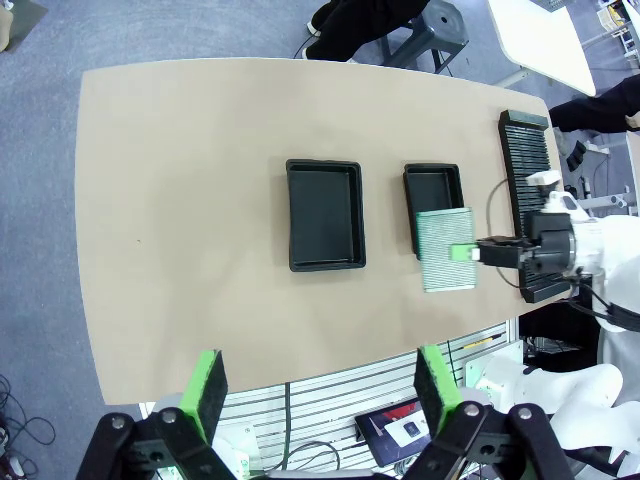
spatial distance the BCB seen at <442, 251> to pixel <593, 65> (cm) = 360.0
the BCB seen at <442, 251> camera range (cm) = 51.0
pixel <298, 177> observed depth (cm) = 62.9
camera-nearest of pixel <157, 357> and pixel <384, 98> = pixel <157, 357>
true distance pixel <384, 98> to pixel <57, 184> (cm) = 131.2
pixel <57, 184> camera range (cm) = 118.9
